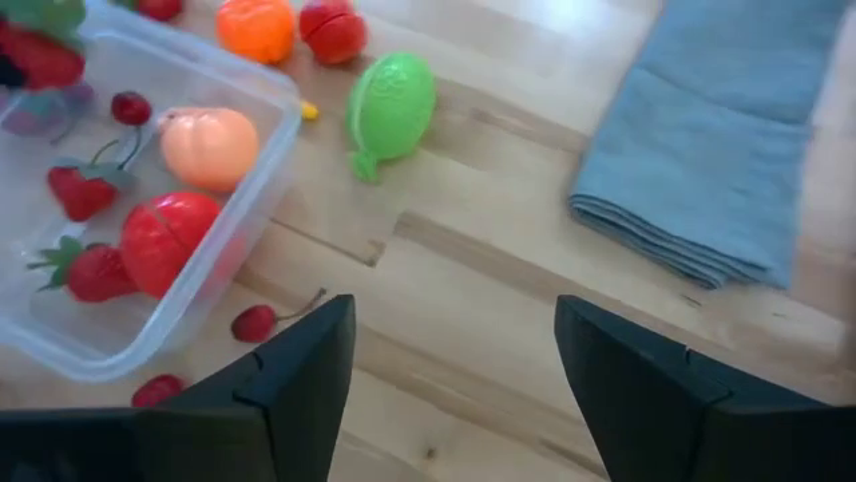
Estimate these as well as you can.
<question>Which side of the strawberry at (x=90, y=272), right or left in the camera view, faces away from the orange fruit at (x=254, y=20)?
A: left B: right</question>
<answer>A</answer>
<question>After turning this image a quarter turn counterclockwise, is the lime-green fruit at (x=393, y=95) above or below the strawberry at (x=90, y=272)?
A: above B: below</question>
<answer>A</answer>
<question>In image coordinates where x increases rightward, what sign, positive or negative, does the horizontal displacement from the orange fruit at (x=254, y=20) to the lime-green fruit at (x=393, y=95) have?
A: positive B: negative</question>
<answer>A</answer>
